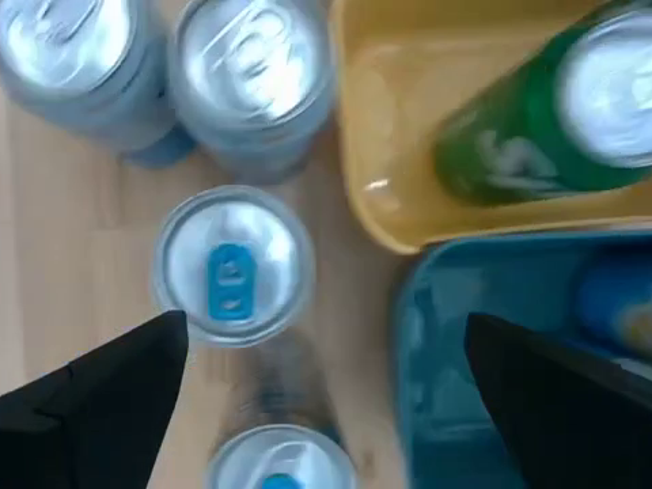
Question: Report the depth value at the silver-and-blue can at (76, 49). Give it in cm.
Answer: 14.1 centimeters

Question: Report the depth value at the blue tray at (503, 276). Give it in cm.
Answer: 26.8 centimeters

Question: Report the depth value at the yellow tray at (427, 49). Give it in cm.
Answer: 26.3 centimeters

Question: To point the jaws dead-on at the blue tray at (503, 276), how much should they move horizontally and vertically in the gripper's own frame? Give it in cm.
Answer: 12.3 centimeters to the right; 5.5 centimeters down

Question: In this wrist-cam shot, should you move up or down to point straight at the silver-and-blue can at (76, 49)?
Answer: up

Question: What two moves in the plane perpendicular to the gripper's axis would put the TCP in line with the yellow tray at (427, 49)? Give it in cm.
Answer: 7.5 centimeters to the right; 7.5 centimeters up

